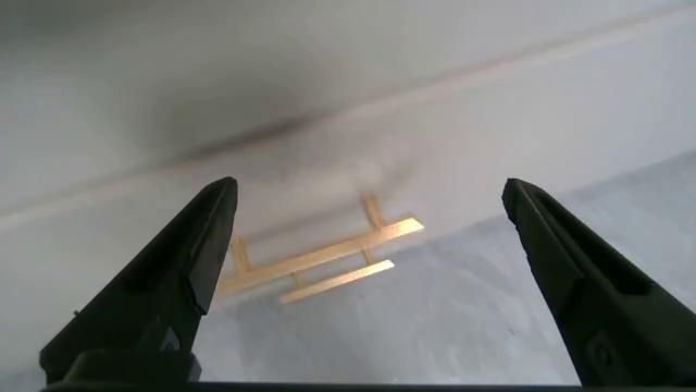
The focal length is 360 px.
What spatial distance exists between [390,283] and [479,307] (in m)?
0.16

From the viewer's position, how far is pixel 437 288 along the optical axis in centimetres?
64.9

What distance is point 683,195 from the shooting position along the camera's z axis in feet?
2.19

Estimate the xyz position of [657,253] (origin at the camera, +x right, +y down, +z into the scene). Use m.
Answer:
(0.577, 0.104, 0.644)

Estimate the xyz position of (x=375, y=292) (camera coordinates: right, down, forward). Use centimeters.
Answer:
(6.0, 17.8, 65.8)

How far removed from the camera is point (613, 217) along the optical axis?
2.183 feet

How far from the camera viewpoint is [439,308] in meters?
0.64

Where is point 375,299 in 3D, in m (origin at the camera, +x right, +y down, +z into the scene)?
(0.060, 0.191, 0.654)

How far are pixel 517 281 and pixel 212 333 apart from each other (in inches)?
22.69

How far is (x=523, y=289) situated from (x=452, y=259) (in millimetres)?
135

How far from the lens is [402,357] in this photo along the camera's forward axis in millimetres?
625

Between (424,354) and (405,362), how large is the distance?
1.45 inches

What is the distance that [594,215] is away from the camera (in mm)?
669

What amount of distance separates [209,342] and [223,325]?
39mm

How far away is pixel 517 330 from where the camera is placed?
62.4cm

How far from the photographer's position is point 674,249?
2.111ft

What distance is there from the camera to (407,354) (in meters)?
0.62

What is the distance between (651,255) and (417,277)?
43.3cm
